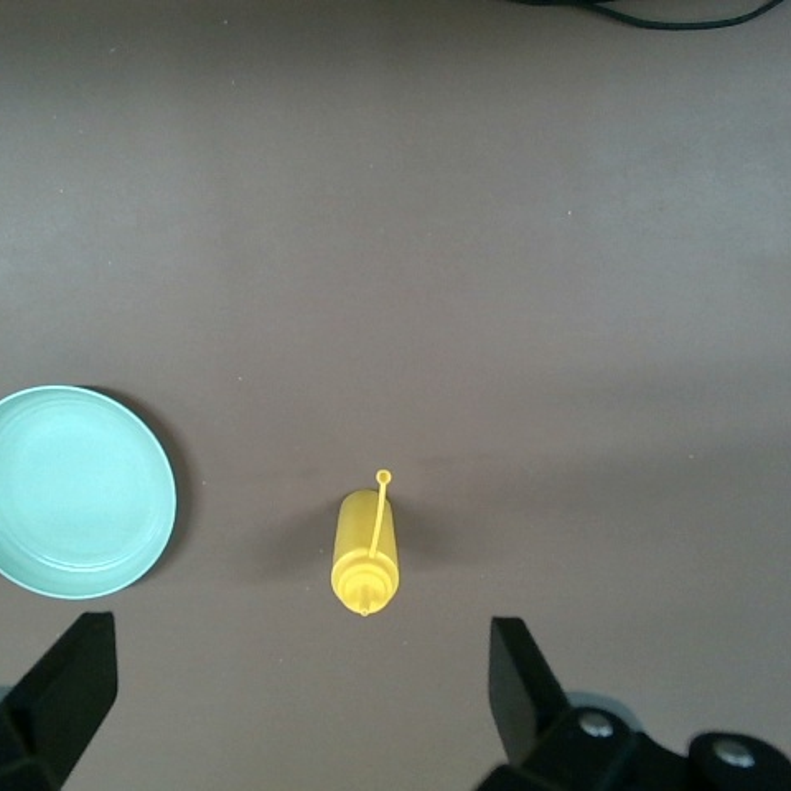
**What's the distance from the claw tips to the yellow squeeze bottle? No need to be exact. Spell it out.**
twenty-eight centimetres

